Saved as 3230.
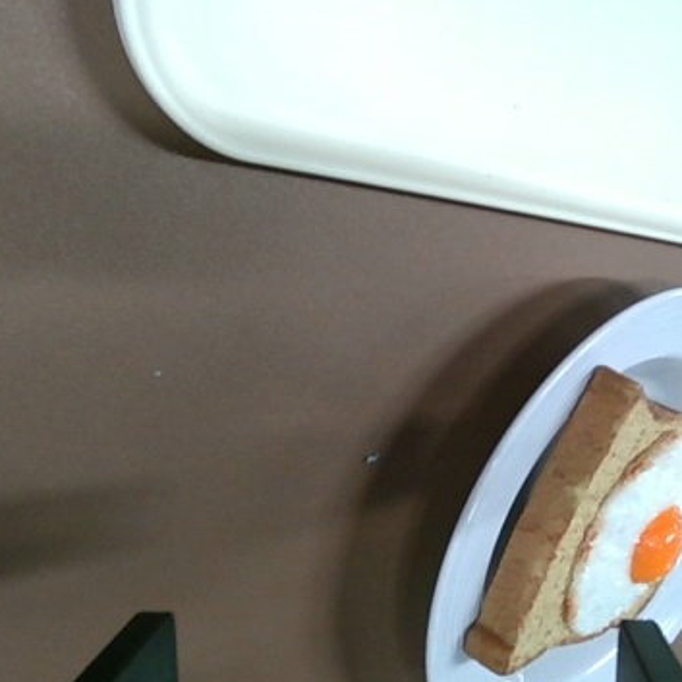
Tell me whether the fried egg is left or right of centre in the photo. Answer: right
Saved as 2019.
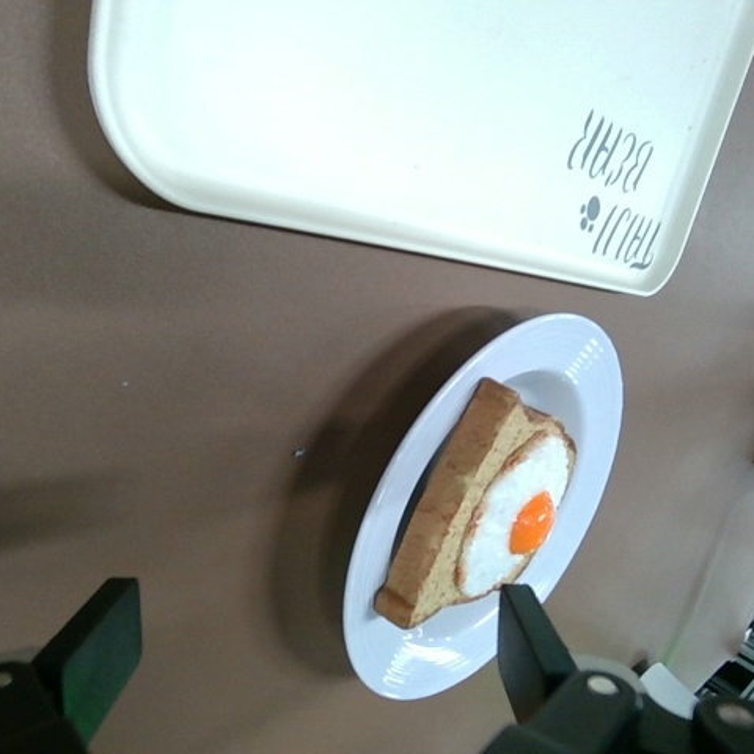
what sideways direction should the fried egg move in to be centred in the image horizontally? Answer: left
